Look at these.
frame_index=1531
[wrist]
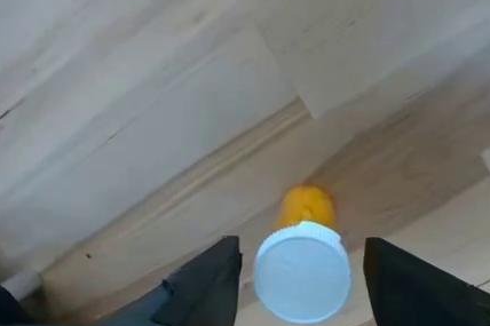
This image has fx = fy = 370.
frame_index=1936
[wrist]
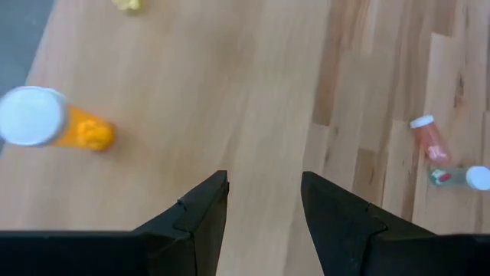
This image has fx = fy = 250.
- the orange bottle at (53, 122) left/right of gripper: Left
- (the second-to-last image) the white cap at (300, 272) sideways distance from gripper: Left: 0.004 m
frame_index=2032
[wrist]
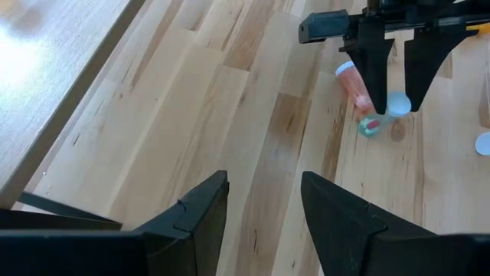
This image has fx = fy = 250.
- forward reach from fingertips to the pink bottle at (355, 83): 0.214 m
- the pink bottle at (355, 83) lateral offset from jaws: Right: 0.123 m
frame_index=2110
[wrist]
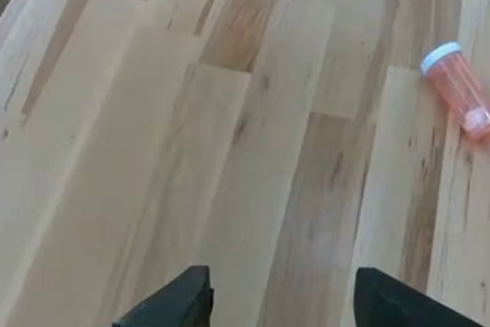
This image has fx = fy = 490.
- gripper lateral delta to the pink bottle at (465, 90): Right: 0.125 m
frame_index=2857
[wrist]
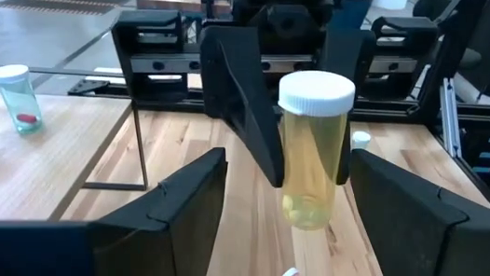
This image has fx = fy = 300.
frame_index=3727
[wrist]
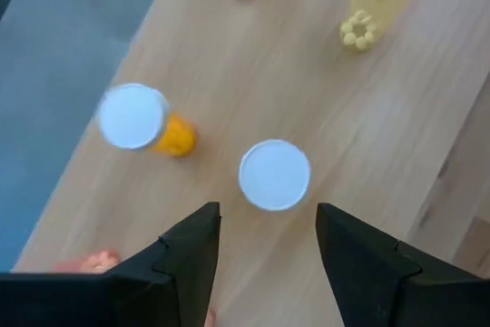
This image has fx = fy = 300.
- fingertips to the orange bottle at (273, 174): 0.016 m
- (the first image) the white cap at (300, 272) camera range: 0.094 m
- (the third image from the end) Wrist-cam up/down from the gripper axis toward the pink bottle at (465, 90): Up
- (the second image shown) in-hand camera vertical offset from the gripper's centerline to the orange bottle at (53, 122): Up: 0.027 m
